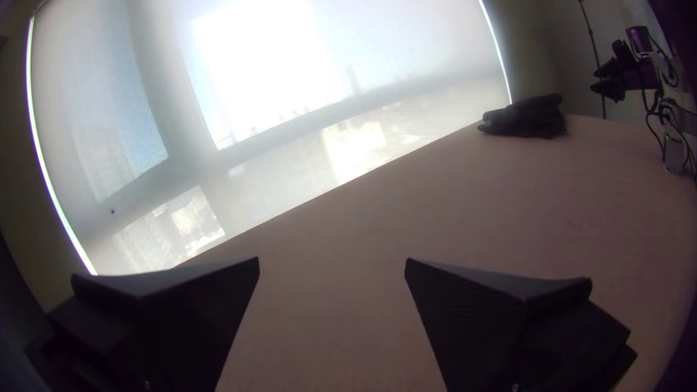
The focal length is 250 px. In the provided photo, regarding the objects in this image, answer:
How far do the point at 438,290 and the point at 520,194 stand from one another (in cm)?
30.4

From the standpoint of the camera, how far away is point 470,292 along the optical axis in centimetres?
6.1

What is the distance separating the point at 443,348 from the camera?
0.072 metres

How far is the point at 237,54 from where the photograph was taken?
1.781ft

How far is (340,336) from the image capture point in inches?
7.94

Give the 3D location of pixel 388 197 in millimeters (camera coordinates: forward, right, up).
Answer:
(410, 95, 5)

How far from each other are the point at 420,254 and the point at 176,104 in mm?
641

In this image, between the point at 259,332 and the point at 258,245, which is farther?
the point at 258,245

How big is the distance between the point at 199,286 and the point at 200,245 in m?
0.684

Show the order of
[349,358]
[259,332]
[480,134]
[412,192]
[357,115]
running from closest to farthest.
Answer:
[349,358], [259,332], [412,192], [480,134], [357,115]

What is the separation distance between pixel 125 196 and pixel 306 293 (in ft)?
2.032

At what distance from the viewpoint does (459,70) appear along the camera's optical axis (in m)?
0.794

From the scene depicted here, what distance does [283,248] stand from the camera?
14.86 inches

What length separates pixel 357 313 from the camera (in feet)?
0.721

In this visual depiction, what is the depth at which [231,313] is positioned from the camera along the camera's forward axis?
0.265ft

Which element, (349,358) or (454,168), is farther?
(454,168)

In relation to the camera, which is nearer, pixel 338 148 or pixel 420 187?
pixel 420 187

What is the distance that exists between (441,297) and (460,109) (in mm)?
980

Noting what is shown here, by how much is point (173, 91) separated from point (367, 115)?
559 mm

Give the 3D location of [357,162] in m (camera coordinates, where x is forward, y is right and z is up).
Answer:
(0.752, 0.081, 0.117)

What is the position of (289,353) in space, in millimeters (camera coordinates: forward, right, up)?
(198, -38, -141)

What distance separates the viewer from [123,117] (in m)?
0.472

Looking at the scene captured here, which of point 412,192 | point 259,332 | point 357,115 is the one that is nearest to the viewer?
point 259,332
